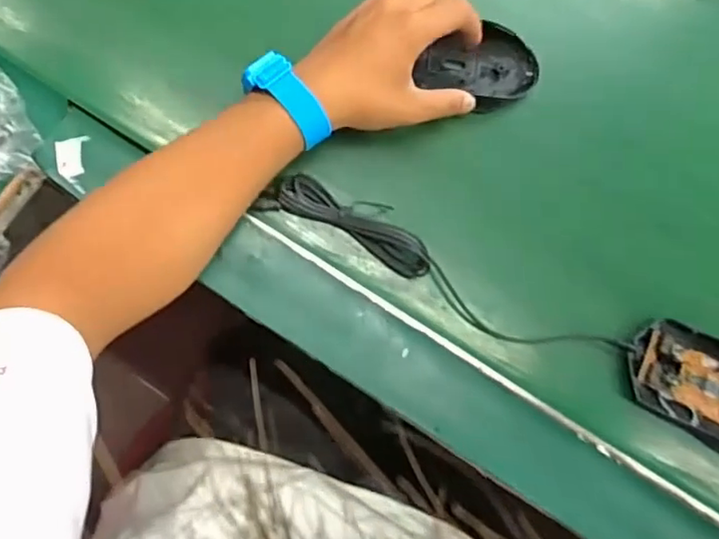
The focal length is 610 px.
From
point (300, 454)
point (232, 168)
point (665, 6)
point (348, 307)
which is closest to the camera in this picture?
point (232, 168)

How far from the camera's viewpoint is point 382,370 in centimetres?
42.1

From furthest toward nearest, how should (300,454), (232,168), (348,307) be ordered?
1. (300,454)
2. (348,307)
3. (232,168)

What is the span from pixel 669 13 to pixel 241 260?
0.392 meters

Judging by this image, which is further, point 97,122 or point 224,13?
point 224,13

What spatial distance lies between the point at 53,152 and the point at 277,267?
0.571ft

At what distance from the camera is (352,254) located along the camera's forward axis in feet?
1.408

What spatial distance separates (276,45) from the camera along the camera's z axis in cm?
54.2

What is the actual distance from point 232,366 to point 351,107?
0.314 metres

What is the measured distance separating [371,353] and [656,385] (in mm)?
185

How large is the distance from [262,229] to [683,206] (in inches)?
13.46

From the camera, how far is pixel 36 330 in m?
0.306

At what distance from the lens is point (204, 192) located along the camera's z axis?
0.363 m

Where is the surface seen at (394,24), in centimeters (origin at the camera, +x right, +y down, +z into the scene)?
(2.1, -15.4, 37.4)

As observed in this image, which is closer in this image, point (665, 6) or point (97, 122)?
point (97, 122)

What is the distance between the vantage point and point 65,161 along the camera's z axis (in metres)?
0.389

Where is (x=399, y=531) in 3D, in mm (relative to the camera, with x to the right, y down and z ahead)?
(25, 203, 535)

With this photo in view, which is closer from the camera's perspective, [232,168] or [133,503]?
[232,168]

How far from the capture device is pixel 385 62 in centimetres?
37.4

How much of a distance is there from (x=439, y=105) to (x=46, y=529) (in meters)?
0.329

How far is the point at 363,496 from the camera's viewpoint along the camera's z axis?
0.541 meters

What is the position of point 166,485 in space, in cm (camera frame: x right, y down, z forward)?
(-16.6, 17.9, 52.8)

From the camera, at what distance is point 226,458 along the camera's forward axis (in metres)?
0.526
